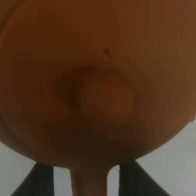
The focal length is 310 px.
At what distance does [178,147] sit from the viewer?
0.201 metres

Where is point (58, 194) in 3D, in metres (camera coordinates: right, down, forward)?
(-0.027, 0.065, 0.212)

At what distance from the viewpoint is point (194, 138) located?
198 millimetres

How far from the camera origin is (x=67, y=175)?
20.4 cm

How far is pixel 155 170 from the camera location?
21.0 centimetres

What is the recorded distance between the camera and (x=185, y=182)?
8.65 inches

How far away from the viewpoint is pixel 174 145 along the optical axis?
0.654 ft

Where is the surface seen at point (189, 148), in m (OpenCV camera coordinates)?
(0.058, 0.032, 0.203)

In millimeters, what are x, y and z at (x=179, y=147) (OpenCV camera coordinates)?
(51, 31, 201)

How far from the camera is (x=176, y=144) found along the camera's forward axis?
19.9 cm

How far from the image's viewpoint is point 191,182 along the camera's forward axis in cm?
22.0

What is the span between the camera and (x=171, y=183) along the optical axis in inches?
8.62

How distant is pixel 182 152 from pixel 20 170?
103mm
